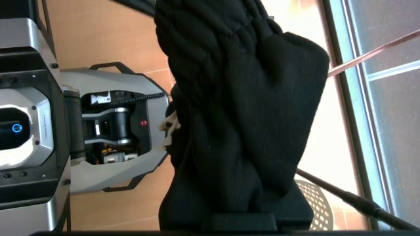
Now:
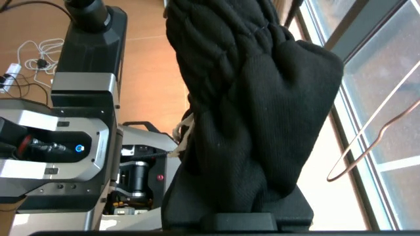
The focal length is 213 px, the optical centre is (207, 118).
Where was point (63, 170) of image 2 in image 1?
[6, 157]
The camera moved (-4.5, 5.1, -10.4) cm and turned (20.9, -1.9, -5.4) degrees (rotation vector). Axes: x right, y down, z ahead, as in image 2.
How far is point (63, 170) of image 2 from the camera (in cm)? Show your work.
Match in image 1: (6, 157)
Lens distortion: small
Corrected for the turn = (6, 157) rotated by (-20.9, 1.9, 5.4) degrees = (-12, 222)
Parallax in x = -12 − 63 = -75 px
Pixels from centre = -12 − 207 = -219 px
Depth = (focal length × move right − pixels from centre × move ahead) ÷ parallax = (213 × (-4.5) − (-219) × (-10.4)) ÷ (-75) = (-958.5 − 2277.6) ÷ (-75) = -3236.1 ÷ (-75) = 43.1 cm
